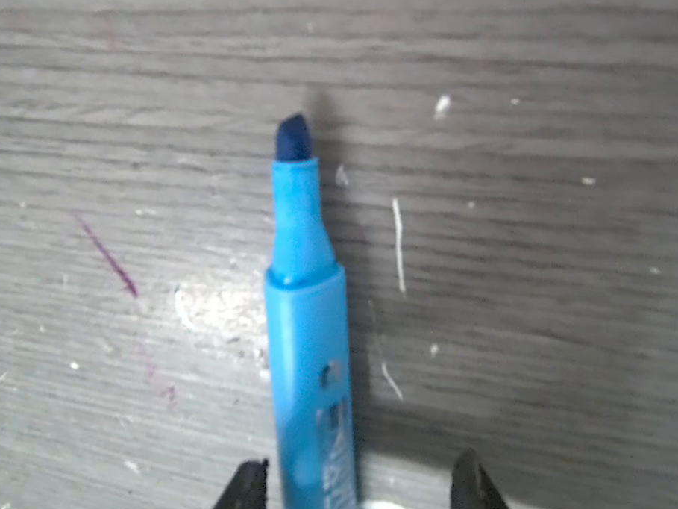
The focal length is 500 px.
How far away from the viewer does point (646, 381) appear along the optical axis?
3.43 inches

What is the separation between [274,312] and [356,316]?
18 mm

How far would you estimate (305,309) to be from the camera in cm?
8.7

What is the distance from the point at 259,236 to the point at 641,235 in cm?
6.8

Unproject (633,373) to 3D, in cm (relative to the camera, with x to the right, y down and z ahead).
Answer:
(5.2, 1.9, 8.7)

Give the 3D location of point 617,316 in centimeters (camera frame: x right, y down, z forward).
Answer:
(4.8, 1.0, 8.5)

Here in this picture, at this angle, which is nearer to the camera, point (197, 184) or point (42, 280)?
point (197, 184)

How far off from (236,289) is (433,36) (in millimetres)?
60

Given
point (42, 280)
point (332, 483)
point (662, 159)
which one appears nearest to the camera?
point (662, 159)

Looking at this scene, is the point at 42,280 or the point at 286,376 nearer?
the point at 286,376

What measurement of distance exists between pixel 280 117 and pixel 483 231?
4.1 cm

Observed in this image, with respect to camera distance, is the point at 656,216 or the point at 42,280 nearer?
the point at 656,216

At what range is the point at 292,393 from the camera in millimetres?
92

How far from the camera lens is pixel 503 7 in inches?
2.91

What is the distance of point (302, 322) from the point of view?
0.286 feet

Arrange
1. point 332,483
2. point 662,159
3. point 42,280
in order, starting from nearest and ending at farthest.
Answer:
point 662,159 → point 332,483 → point 42,280

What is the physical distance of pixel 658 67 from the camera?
0.07m

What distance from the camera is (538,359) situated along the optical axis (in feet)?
0.30

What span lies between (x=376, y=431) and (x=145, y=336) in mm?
54

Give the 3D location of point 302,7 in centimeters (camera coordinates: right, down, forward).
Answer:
(-0.6, -4.0, 8.3)

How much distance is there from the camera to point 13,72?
10.4 centimetres

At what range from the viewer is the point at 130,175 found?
0.10 metres
